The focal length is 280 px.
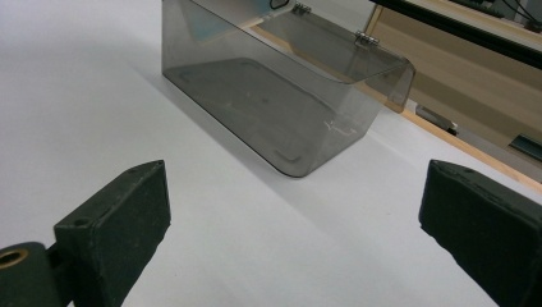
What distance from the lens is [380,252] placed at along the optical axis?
215 millimetres

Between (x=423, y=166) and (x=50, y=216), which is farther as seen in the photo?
(x=423, y=166)

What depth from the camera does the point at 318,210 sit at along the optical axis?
232mm

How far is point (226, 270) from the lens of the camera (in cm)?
17.2

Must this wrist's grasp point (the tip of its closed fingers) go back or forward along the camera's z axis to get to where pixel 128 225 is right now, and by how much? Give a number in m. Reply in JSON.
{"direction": "back", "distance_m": 0.045}

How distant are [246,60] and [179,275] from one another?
0.167m

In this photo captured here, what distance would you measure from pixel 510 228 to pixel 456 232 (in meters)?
0.015

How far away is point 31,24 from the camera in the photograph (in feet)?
1.127

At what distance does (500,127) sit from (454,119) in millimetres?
173

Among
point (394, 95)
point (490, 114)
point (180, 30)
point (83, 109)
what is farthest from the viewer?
point (490, 114)

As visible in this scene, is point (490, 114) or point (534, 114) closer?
point (534, 114)

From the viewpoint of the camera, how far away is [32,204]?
17.2 centimetres

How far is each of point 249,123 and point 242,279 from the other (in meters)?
0.136

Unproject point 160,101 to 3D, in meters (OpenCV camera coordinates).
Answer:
(-0.116, -0.054, 0.291)

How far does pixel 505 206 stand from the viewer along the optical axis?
6.5 cm

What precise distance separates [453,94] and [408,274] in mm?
1324

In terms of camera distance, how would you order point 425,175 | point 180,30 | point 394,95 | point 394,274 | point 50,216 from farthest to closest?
1. point 394,95
2. point 425,175
3. point 180,30
4. point 394,274
5. point 50,216

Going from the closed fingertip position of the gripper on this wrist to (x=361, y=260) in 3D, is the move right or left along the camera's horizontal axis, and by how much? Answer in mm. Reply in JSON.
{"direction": "right", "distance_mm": 58}

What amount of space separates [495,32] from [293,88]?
47.96 inches

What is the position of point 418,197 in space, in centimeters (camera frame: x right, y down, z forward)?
(15.1, 4.5, 28.2)

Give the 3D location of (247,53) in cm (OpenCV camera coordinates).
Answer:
(-1.9, -8.2, 22.7)

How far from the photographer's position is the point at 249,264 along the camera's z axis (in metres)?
0.179

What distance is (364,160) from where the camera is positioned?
1.008 ft

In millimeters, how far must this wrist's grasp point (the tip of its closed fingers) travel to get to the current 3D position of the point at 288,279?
99

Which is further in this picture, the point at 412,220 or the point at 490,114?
the point at 490,114

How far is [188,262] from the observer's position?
169 mm

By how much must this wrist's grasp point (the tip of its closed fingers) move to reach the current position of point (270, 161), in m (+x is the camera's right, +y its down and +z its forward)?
(-0.009, 0.001, 0.144)
